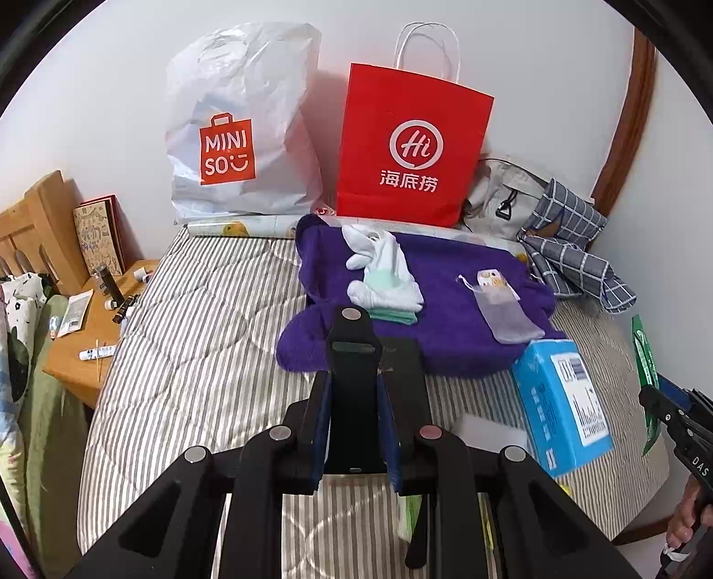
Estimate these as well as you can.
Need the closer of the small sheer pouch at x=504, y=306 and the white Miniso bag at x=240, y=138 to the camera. The white Miniso bag.
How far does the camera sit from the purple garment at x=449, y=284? 15.6 inches.
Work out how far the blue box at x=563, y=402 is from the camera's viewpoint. 8.4 inches.
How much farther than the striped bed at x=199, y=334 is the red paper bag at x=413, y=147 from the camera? 4.2 inches.
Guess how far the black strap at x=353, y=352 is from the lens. 5.0 inches.
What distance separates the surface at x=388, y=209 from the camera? 18.5 inches.
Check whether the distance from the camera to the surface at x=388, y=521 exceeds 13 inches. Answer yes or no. No.
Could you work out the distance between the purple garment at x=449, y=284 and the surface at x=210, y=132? 16.2 inches.
